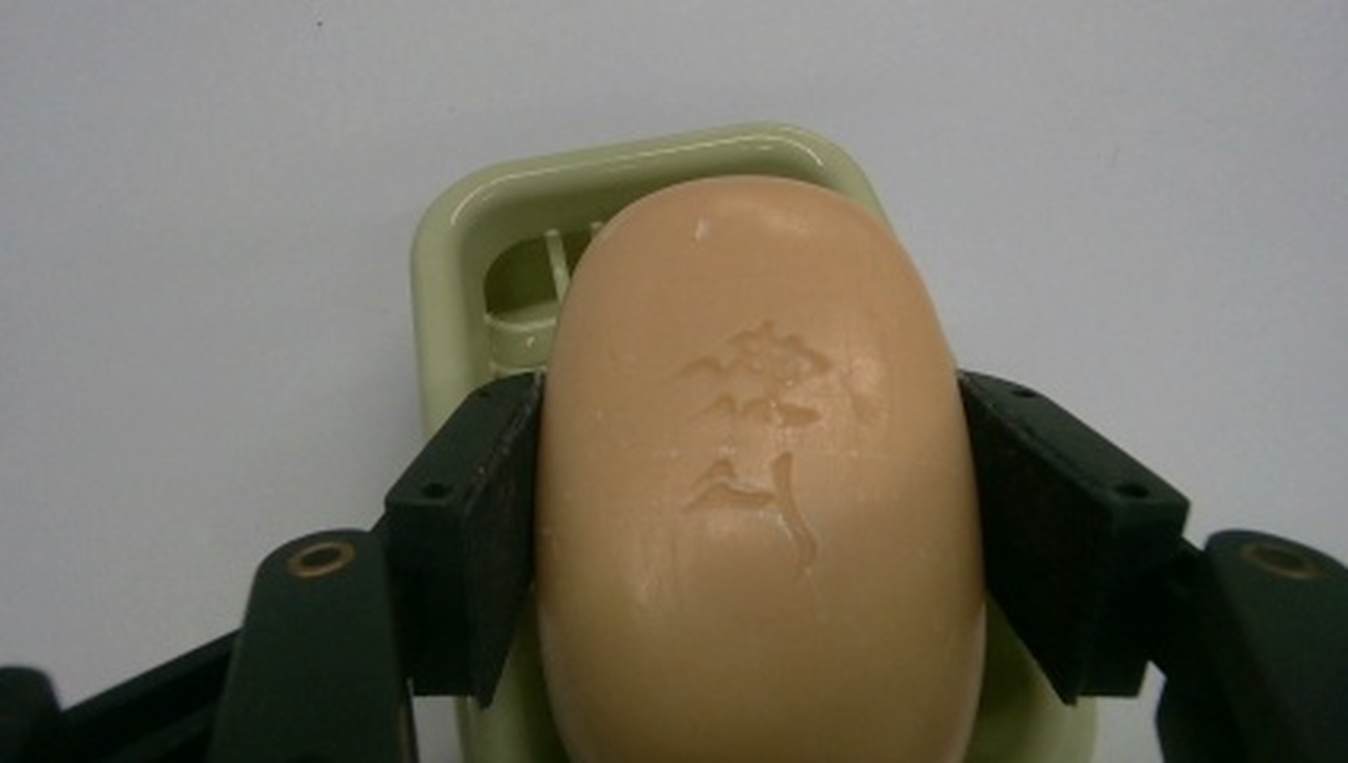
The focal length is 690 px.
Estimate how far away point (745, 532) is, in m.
0.073
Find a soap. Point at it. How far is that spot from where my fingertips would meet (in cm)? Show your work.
Where the fingertips would meet: at (733, 427), depth ≈ 11.4 cm
Soap: at (755, 532), depth ≈ 7.3 cm
Forward = object depth - fingertip depth = 7.3 - 11.4 = -4.1 cm
Right of the fingertips ≈ -0.1 cm
Down from the fingertips ≈ 0.8 cm
Total distance = √(forward² + right² + down²) = √((-4.1)² + (-0.1)² + 0.8²) = 4.2 cm
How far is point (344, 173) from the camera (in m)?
0.167
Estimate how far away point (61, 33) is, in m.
0.185
